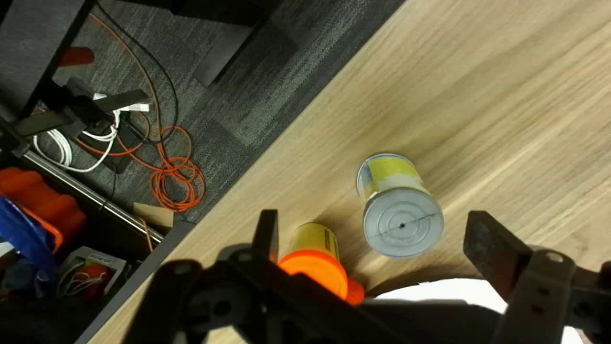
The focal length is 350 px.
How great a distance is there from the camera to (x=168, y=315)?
3.47 inches

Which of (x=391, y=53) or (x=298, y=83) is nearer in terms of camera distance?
(x=391, y=53)

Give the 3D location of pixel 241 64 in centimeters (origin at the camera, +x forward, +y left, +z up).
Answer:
(129.6, 24.2, 40.6)

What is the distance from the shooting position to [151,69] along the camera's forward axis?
1335 millimetres

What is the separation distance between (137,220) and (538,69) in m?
1.569

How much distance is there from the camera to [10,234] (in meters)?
1.155

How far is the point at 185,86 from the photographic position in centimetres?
134.7

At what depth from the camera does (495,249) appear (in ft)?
0.443

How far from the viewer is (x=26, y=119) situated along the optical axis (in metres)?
0.327

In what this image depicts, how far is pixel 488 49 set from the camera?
220 mm

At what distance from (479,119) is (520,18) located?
0.208 feet

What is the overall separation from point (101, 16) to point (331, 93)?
4.566 ft

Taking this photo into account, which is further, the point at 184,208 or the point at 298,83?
the point at 184,208

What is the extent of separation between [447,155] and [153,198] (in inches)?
59.30

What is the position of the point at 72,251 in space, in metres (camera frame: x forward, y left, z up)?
(1.436, 0.961, -0.318)

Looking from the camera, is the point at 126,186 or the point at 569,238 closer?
the point at 569,238

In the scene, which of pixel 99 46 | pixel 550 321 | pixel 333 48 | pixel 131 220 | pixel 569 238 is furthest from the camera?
pixel 131 220

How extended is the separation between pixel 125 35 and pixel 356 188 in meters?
1.357

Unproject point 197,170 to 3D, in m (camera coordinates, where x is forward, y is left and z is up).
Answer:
(1.466, 0.458, 0.014)

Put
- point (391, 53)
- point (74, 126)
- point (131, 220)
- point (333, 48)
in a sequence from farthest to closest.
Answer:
1. point (131, 220)
2. point (333, 48)
3. point (74, 126)
4. point (391, 53)

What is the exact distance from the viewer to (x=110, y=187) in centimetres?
153.3

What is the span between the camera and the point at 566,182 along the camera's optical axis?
24.7cm

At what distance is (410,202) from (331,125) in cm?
8.3
